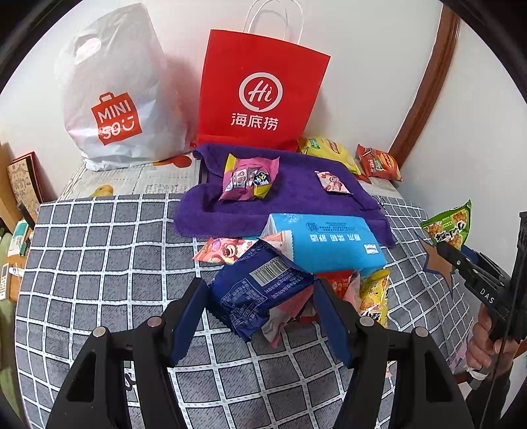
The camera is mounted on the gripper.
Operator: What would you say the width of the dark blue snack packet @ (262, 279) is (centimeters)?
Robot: Looks like 3.6cm.
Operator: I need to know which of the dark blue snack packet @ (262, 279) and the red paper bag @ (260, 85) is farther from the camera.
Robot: The red paper bag, it's more distant.
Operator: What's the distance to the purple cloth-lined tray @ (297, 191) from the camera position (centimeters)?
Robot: It's about 37.8cm away.
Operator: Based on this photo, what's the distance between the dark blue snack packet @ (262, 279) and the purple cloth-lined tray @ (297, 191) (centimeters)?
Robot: 29.1cm or so.
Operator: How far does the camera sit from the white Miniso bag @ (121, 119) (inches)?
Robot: That's 10.0in.
